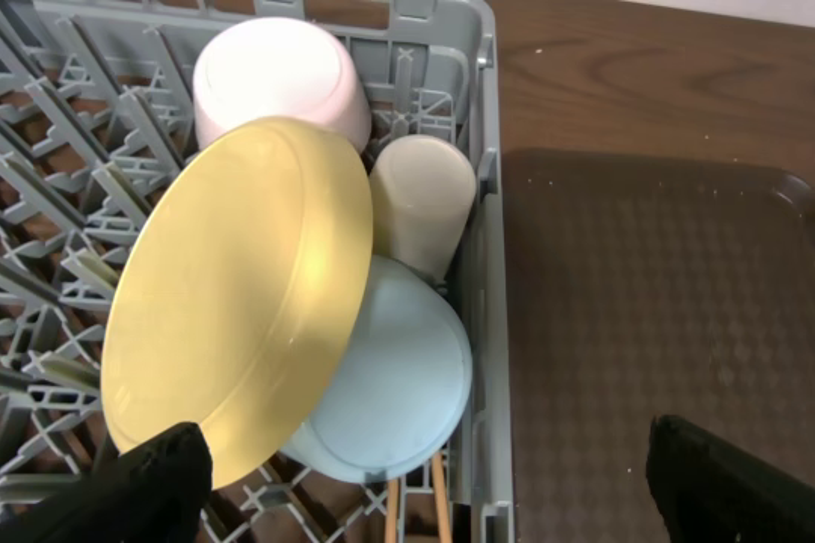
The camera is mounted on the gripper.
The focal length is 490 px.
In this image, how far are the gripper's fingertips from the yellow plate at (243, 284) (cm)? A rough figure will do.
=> Looks like 13 centimeters.
